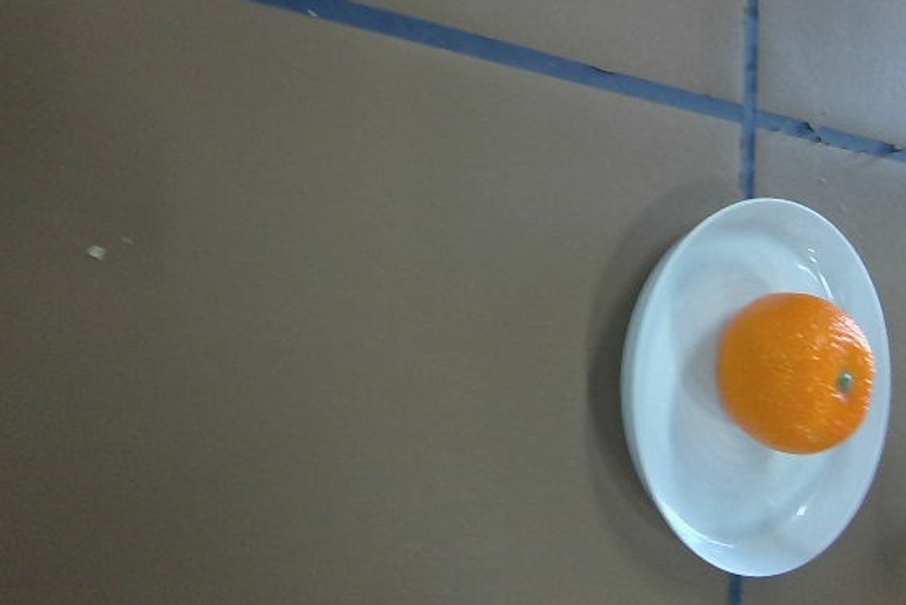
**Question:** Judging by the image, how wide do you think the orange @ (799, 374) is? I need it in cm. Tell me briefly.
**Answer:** Somewhere near 8.0cm.

